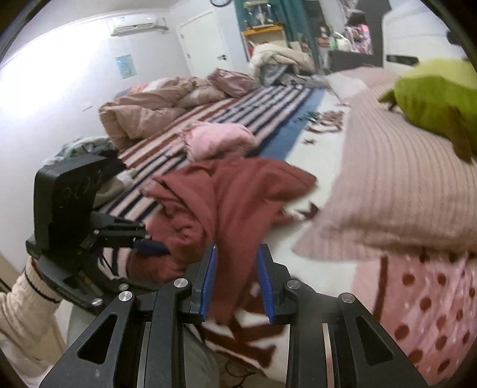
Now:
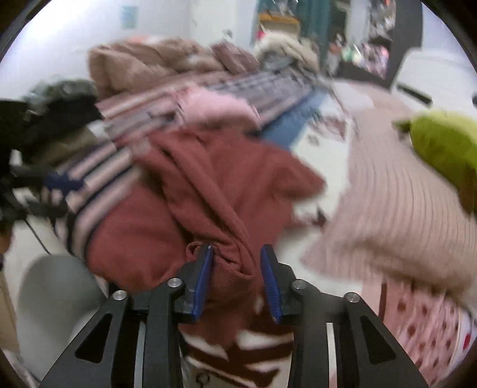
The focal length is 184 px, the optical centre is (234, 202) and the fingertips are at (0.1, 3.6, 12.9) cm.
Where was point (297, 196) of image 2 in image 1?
[289, 196]
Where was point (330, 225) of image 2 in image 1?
[320, 214]
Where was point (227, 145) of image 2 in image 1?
[227, 168]
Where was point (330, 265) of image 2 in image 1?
[318, 249]
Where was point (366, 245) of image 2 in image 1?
[353, 224]
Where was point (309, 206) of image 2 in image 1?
[301, 202]
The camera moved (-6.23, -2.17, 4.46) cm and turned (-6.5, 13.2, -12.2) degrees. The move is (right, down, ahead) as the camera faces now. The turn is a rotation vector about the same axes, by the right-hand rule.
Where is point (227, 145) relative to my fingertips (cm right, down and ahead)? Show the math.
Same point in image 1: (227, 168)
Lens distortion: small
Corrected for the turn = (227, 168) rotated by (6.5, -13.2, 12.2) degrees = (193, 139)
Parallax in x = 193 − 227 = -34 px
Pixels from centre = 193 − 234 = -41 px
Depth = (focal length × move right − pixels from centre × move ahead) ÷ parallax = (184 × (-6.23) − (-41) × 4.46) ÷ (-34) = (-1146.32 − (-182.86)) ÷ (-34) = -963.46 ÷ (-34) = 28.3 cm
Right of the camera ≈ -1.0 cm
Down from the camera ≈ -9.2 cm
From the fingertips = (right, down, depth) − fingertips = (-1.0, -9.2, 28.3) − (0.1, 3.6, 12.9) = (-1.1, -12.8, 15.4) cm
Between the fingers? no
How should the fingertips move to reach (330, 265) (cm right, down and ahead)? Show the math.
Same point in image 1: (318, 249)
Lens distortion: too large to triangulate
Estimated depth ≈ 16.9 cm
Right of the camera ≈ 10.3 cm
Down from the camera ≈ 6.7 cm
From the fingertips = (right, down, depth) − fingertips = (10.3, 6.7, 16.9) − (0.1, 3.6, 12.9) = (10.2, 3.1, 4.0) cm
Between the fingers? no
